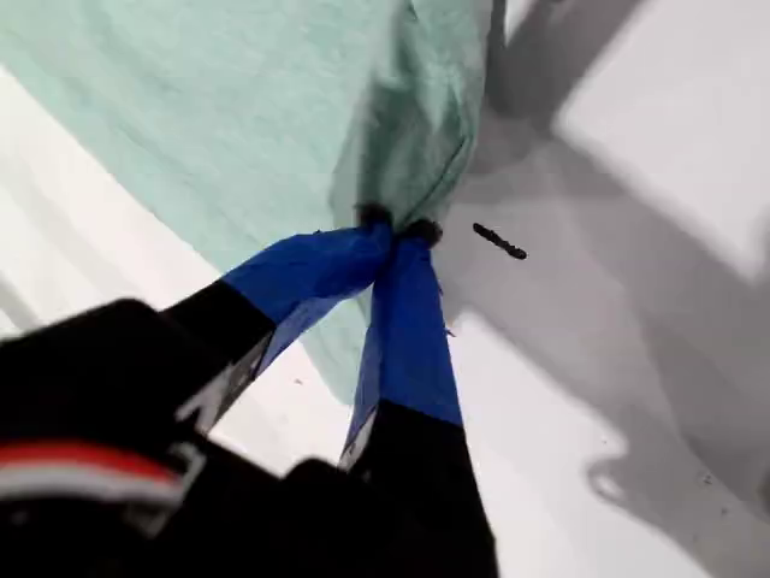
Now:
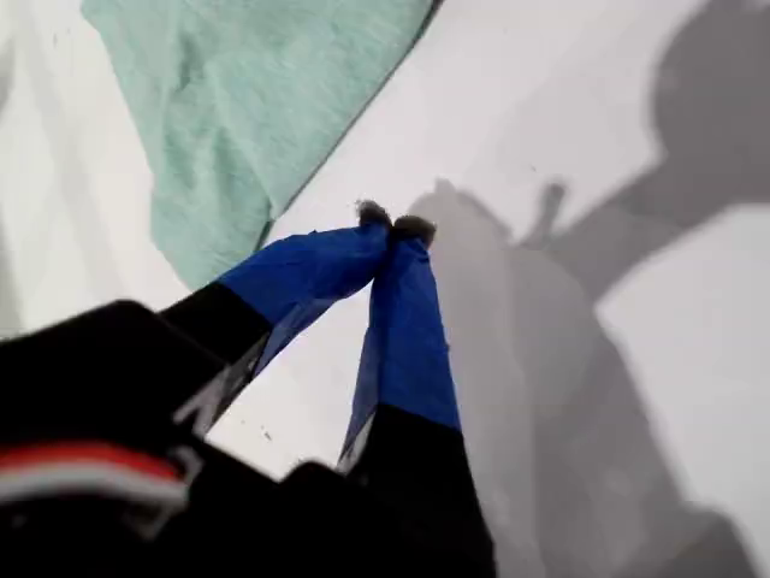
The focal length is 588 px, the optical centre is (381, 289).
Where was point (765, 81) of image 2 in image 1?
out of view
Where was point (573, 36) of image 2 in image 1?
out of view
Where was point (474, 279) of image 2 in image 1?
[545, 170]
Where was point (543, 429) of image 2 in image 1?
[681, 303]
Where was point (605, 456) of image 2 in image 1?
[767, 306]
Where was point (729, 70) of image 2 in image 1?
out of view
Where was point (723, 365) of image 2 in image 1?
out of view
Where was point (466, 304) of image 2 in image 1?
[544, 201]
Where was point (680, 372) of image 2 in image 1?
out of view
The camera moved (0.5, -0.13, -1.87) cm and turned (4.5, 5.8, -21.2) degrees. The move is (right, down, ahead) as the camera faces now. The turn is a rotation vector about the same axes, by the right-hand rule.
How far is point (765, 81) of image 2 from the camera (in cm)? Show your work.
In image 1: out of view, so can't triangulate
Estimated depth ≈ 12.3 cm
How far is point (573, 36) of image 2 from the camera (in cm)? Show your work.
In image 1: out of view, so can't triangulate
Estimated depth ≈ 14.3 cm
